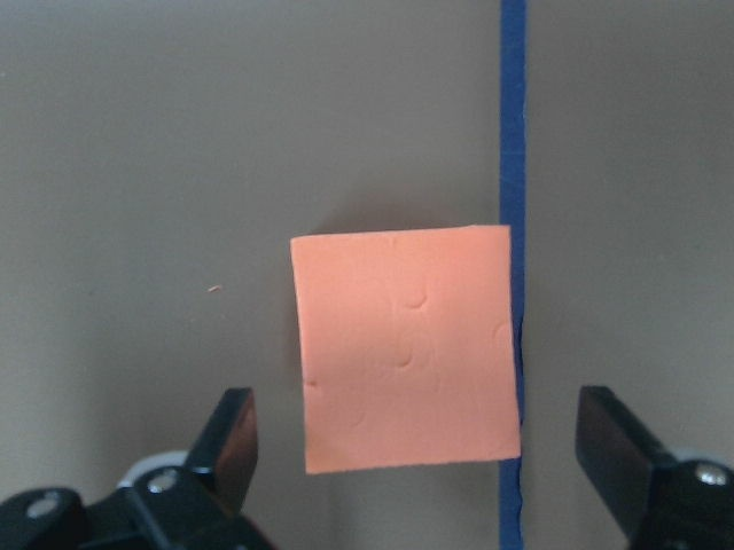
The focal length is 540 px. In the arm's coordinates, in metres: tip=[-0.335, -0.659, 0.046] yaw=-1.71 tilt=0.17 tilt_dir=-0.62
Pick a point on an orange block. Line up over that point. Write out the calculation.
Orange block: pixel (404, 309)
Where the gripper would land: (414, 403)
Error right in the picture ≈ -0.004 m
Error up in the picture ≈ 0.030 m
Picture right, in the arm's axes = (cos(yaw), sin(yaw)) = (cos(-1.71), sin(-1.71)) = (-0.139, -0.990)
Picture up, in the arm's axes = (-sin(yaw), cos(yaw)) = (0.990, -0.139)
Move = error right * picture right + error up * picture up = -0.004 * (-0.139, -0.990) + 0.030 * (0.990, -0.139) = (0.030, 0.000) m
Target = tip + move = (-0.335, -0.659) + (0.030, 0.000) = (-0.305, -0.659) m
Distance to move = sqrt(0.030^2 + 0.000^2) = 0.030 m
Already lined up (within 0.02 m)? 0.030 >= 0.02, so no
